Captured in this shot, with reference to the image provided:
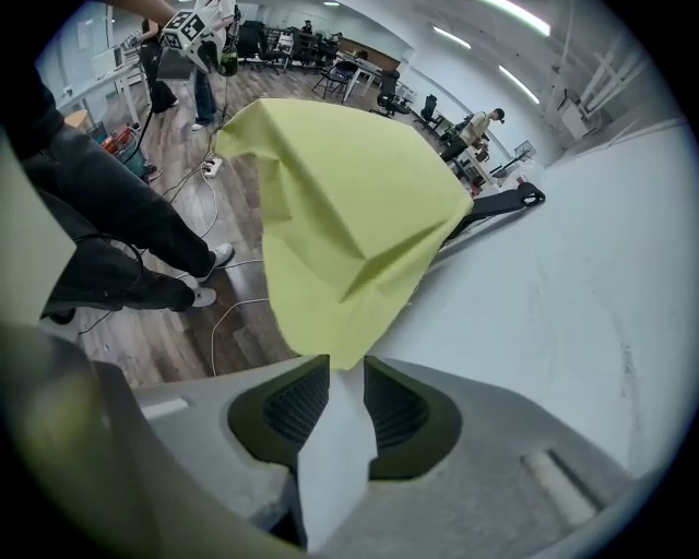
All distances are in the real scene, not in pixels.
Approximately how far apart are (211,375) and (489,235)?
184.5cm

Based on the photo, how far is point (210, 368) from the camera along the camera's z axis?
64.0cm

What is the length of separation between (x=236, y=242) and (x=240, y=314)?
0.442 meters

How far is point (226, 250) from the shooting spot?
2.640 ft

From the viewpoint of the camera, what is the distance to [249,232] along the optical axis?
95.2 centimetres

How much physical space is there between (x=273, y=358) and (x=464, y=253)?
128.9cm

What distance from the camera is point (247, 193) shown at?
1017mm

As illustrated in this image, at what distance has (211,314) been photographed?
2.377 ft

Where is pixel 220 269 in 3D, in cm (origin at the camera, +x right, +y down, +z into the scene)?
(-73.7, -3.2, 81.2)

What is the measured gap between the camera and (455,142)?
2.061 metres

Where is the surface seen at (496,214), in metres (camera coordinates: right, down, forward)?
(0.956, -0.387, 0.806)

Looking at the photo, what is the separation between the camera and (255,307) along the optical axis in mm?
839

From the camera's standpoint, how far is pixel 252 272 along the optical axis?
2.919 ft

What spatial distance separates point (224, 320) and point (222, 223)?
2.014 feet

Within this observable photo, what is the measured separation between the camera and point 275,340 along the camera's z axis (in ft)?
2.731

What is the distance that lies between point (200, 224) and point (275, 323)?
2.647ft

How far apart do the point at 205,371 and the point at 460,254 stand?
5.389 feet

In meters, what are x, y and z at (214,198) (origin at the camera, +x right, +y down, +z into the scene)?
(-0.927, -0.535, 0.900)
